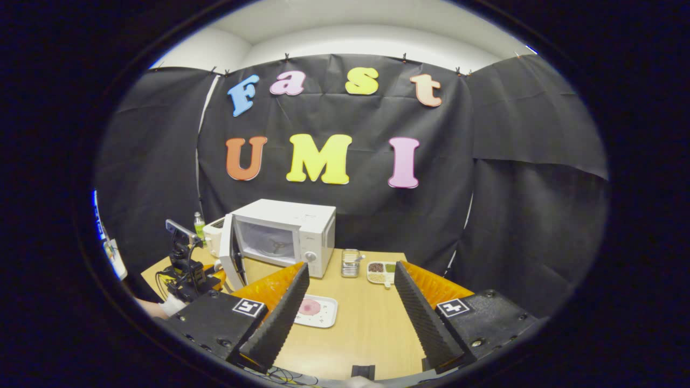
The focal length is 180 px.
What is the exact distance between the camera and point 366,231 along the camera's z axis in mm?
1005

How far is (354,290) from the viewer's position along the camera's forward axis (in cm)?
56.2

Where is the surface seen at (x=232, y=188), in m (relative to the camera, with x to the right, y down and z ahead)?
(-0.725, -0.078, 0.937)

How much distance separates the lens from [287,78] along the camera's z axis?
0.81 metres

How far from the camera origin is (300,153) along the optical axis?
0.95 m

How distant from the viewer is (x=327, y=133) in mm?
913

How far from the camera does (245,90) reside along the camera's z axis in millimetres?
754

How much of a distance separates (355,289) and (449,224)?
73.1 centimetres

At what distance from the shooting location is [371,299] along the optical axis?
20.05 inches

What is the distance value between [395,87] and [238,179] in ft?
3.82

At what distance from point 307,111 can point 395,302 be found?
1.14 meters

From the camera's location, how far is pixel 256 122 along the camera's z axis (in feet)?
2.79

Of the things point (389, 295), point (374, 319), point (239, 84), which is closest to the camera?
point (374, 319)

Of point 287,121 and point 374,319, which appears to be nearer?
point 374,319

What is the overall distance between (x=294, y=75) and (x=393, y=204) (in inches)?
44.20

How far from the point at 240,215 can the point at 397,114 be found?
97.4 centimetres

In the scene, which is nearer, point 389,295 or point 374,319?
point 374,319

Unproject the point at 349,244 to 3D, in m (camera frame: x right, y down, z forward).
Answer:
(0.025, 0.322, 1.043)

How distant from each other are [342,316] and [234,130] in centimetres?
116.2

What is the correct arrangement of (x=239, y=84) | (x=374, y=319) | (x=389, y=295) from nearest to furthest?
(x=374, y=319) < (x=389, y=295) < (x=239, y=84)

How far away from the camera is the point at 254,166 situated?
93.7 cm

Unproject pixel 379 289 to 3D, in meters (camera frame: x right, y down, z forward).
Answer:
(0.132, 0.390, 0.565)

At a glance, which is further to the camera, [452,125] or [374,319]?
[452,125]
